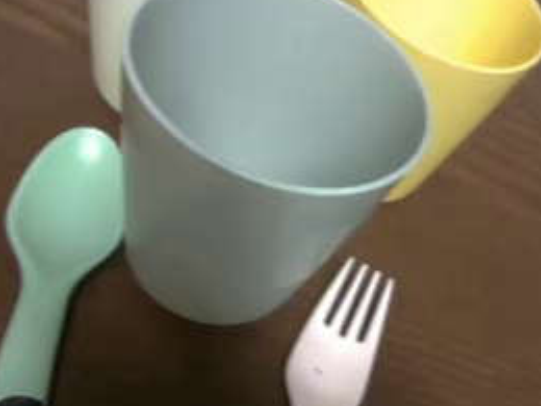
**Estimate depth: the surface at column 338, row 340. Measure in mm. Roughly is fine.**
218 mm

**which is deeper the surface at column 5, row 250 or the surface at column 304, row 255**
The surface at column 5, row 250

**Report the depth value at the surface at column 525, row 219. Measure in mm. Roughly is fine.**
283 mm

